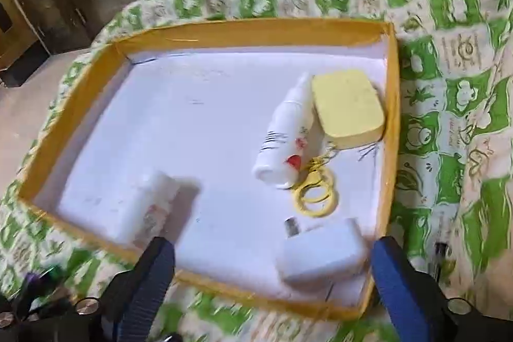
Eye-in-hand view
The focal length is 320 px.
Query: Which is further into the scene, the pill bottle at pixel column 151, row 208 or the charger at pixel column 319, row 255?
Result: The pill bottle.
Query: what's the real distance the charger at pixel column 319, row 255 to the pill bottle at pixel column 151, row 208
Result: 12.0 centimeters.
